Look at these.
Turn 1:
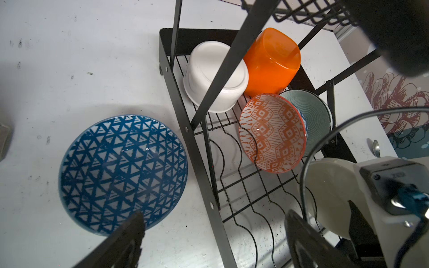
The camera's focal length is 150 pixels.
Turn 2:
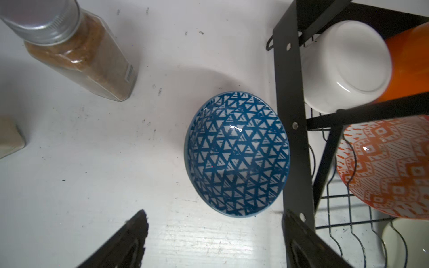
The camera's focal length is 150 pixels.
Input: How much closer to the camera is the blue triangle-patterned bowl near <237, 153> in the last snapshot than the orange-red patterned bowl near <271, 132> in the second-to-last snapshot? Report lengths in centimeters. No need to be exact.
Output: 7
